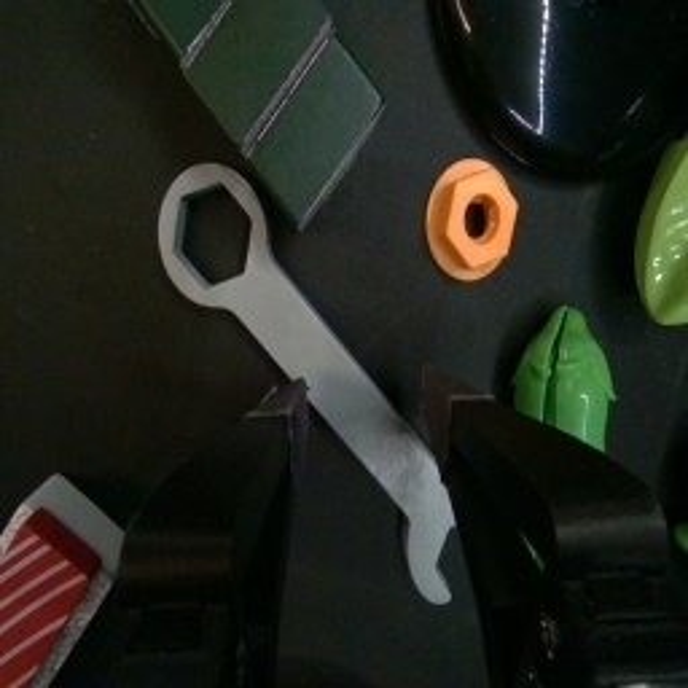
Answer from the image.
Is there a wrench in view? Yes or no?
yes
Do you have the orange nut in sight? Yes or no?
yes
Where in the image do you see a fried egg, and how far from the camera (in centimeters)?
This photo doesn't show any fried egg.
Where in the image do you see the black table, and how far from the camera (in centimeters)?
column 81, row 377, 16 centimetres
